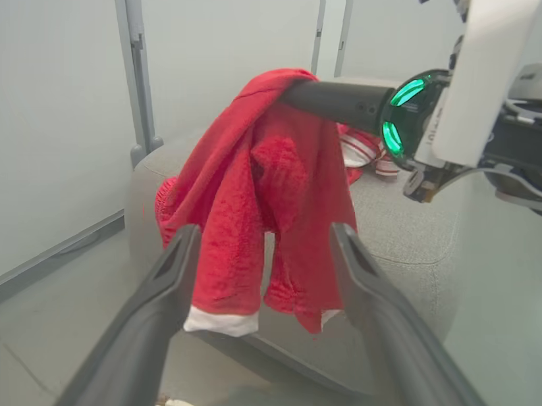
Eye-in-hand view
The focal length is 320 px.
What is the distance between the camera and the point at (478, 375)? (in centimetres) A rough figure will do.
60 centimeters

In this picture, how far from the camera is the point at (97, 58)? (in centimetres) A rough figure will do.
66 centimeters

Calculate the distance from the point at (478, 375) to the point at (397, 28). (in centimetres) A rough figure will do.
124 centimeters

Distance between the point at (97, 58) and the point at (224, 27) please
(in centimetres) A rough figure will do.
43 centimeters

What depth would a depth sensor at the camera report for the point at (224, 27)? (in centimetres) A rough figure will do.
95 centimeters

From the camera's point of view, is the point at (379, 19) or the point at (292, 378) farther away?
the point at (379, 19)

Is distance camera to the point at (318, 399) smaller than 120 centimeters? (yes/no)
yes

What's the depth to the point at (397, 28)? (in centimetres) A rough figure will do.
128 centimeters

